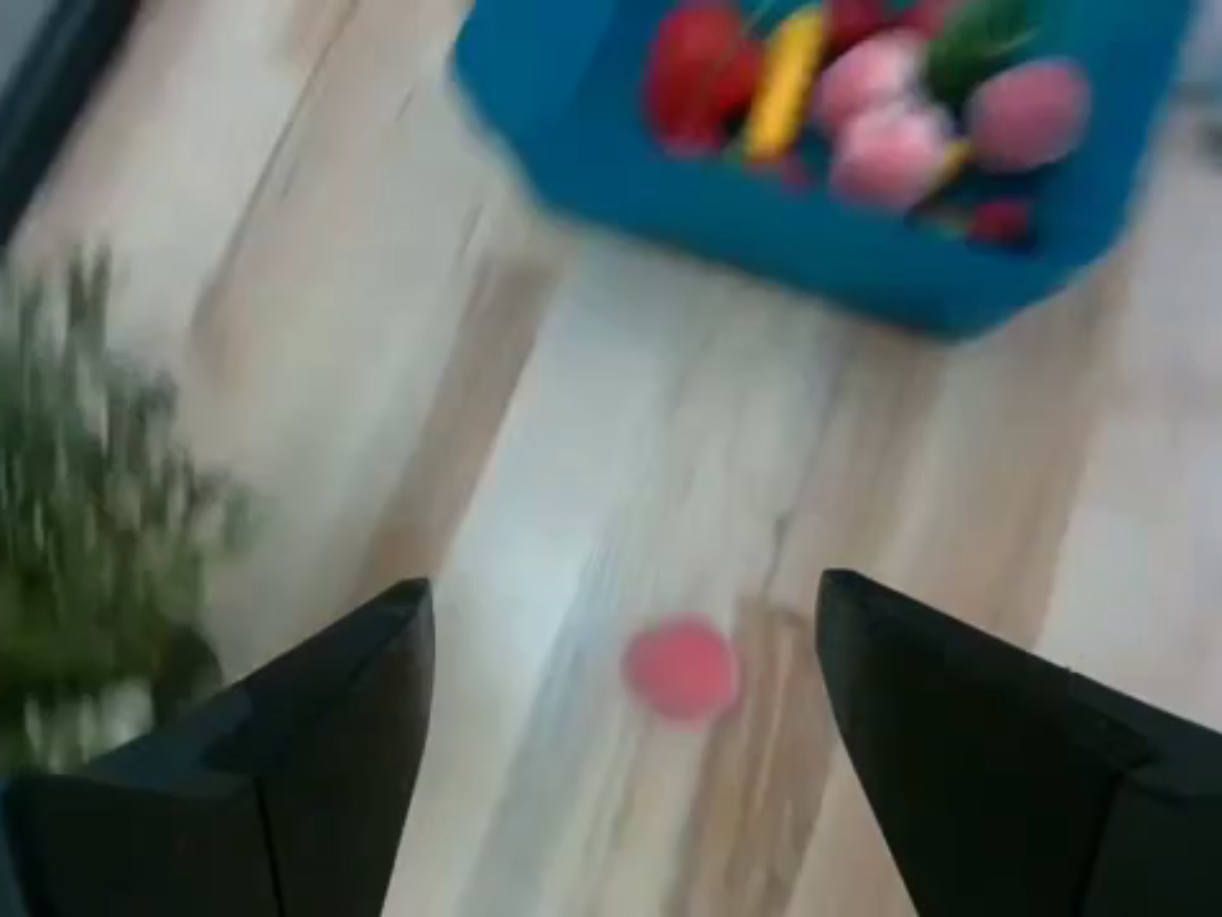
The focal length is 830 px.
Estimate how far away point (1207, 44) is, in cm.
27.0
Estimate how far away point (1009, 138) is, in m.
0.252
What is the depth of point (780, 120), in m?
0.268
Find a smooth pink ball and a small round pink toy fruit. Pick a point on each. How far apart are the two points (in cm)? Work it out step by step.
Smooth pink ball: pixel (869, 77), depth ≈ 25.4 cm
Small round pink toy fruit: pixel (1032, 103), depth ≈ 24.6 cm
Gap in the image plane ≈ 4.7 cm
Depth gap = 25.4 - 24.6 = 0.8 cm
Total distance = √(gap in the image plane² + depth gap²) = √(4.7² + 0.8²) = 4.8 cm
